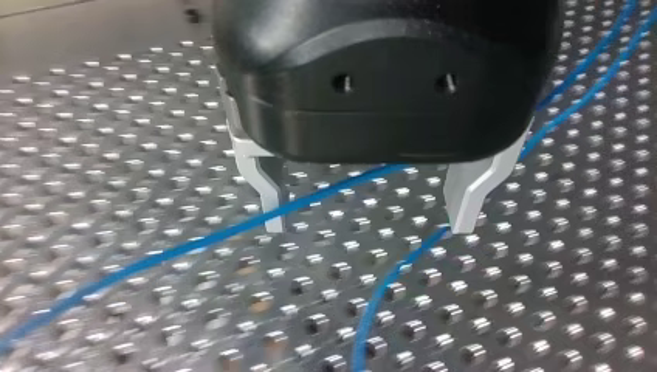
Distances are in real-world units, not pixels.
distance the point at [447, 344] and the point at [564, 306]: 6.4 centimeters
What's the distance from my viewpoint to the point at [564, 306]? 23.1 centimeters
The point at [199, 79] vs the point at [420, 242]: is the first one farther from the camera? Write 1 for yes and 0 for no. 1
